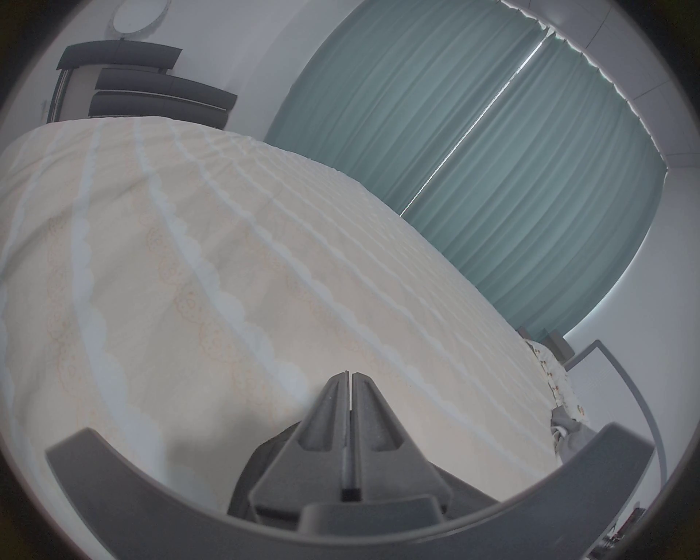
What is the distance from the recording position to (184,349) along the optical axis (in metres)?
0.07

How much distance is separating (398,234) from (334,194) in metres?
0.23

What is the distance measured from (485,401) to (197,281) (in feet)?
1.10

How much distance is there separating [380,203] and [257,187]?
752mm

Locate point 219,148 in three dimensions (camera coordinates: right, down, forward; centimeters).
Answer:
(-25.5, -25.8, 27.9)

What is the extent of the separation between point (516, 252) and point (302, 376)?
1.58 m

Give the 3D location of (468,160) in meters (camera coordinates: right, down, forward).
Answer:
(0.814, -0.817, 1.025)

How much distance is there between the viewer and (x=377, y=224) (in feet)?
1.64

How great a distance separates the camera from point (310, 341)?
0.412 ft

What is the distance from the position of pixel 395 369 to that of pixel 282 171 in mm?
431

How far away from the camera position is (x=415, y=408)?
0.13m

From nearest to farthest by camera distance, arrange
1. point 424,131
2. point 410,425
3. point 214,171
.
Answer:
1. point 410,425
2. point 214,171
3. point 424,131

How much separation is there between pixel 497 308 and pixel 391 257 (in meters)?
1.44

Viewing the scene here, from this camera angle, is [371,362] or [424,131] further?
[424,131]

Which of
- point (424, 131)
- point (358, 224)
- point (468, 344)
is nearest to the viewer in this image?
point (468, 344)

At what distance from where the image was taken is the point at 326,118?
52.25 inches

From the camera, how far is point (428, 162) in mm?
1149

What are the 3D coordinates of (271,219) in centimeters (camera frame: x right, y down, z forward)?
(-9.0, -7.0, 20.6)

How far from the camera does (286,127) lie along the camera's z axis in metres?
1.50

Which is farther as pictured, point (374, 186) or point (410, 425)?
point (374, 186)

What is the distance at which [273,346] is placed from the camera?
107mm

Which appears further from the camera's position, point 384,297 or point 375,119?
point 375,119

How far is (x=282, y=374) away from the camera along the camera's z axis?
97 millimetres
